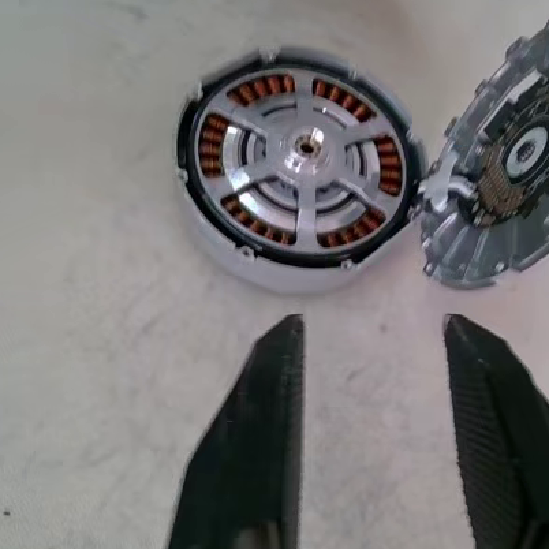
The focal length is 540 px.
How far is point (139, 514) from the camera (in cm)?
15.5
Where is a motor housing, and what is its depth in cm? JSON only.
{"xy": [220, 242], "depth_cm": 17.6}
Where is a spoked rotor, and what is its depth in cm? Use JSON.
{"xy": [299, 168], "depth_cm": 18.6}
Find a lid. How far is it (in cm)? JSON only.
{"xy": [546, 144], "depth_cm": 14.7}
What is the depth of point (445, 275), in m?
0.165
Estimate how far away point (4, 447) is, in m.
0.153
